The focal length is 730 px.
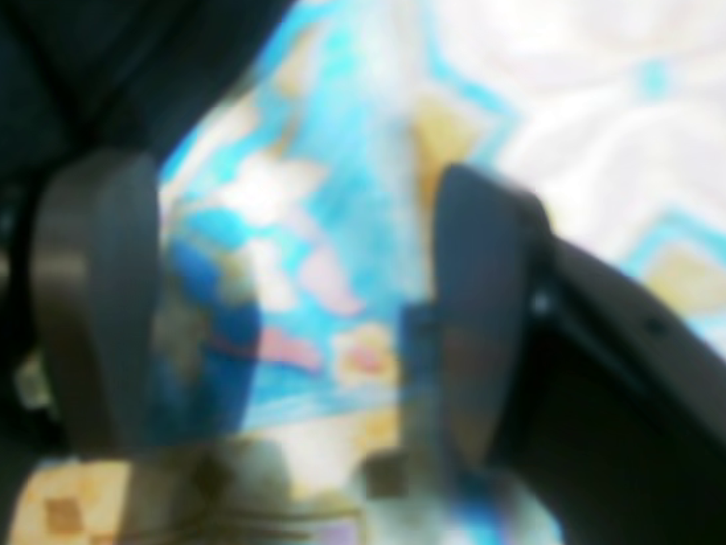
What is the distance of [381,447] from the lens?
138 millimetres

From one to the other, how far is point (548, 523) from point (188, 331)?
7.5cm

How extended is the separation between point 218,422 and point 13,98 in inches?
2.79

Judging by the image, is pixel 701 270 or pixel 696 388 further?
pixel 701 270

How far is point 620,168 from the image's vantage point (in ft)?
0.424

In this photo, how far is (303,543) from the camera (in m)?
0.141

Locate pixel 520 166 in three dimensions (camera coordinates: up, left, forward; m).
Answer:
(0.019, -0.027, 0.131)

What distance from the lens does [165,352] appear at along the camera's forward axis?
0.139 metres

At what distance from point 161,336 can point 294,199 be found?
1.48 inches

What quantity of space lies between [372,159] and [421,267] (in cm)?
2.2

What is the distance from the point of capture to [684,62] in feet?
0.415

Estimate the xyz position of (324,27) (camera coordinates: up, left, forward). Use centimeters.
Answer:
(4.5, 0.7, 13.1)

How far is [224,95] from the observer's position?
0.134 metres

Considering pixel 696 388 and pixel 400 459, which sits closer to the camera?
pixel 696 388

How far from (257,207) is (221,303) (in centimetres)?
2.0

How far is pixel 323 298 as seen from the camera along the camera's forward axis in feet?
0.446

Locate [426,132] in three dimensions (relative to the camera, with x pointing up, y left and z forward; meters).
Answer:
(0.025, -0.011, 0.131)

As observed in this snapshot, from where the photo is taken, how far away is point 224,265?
137mm

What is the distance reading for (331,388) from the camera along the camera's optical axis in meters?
0.137

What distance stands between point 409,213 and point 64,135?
0.063 metres

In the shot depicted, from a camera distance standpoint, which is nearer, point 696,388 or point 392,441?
point 696,388
